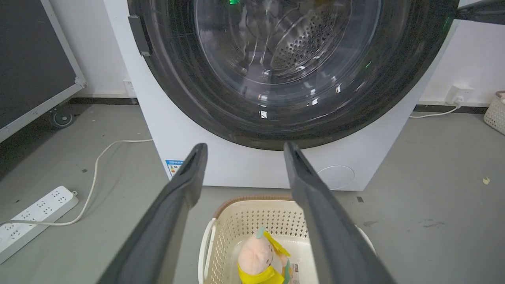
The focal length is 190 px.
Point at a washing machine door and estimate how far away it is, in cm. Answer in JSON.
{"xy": [300, 75], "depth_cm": 41.1}
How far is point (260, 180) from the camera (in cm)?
57.8
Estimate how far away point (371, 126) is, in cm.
43.5
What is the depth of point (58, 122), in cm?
90.6
